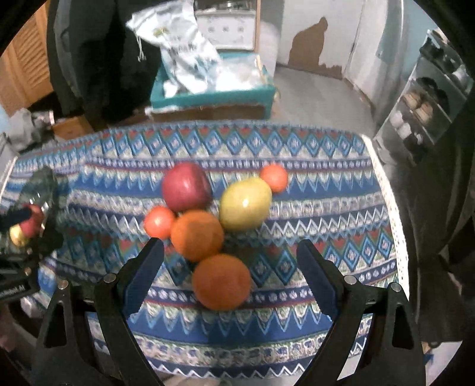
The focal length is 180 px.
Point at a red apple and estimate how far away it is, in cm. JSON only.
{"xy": [185, 184], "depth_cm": 21.6}
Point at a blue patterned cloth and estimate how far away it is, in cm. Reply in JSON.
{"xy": [332, 202], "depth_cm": 26.9}
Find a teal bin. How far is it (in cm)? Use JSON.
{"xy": [261, 95], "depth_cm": 45.0}
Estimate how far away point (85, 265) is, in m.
0.199
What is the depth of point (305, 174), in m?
0.296
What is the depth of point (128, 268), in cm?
7.4
